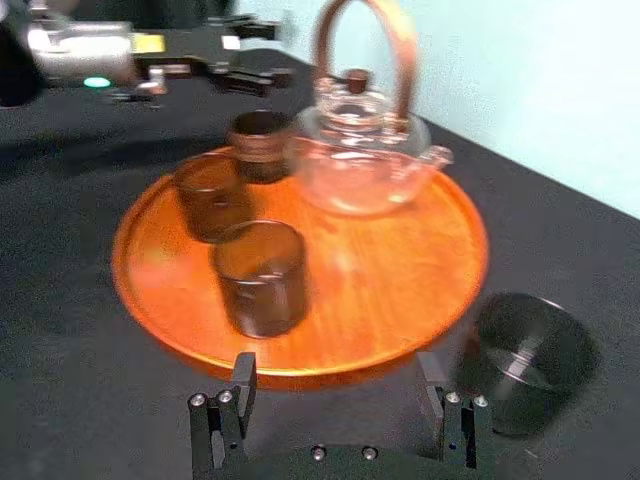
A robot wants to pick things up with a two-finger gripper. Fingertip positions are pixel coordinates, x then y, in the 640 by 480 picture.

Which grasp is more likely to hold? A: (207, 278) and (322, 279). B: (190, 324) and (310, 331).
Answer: A

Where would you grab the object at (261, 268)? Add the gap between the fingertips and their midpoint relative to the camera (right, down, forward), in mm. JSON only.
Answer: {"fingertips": [[203, 289], [321, 269]], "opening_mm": 85, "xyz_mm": [-42, 24, 284]}

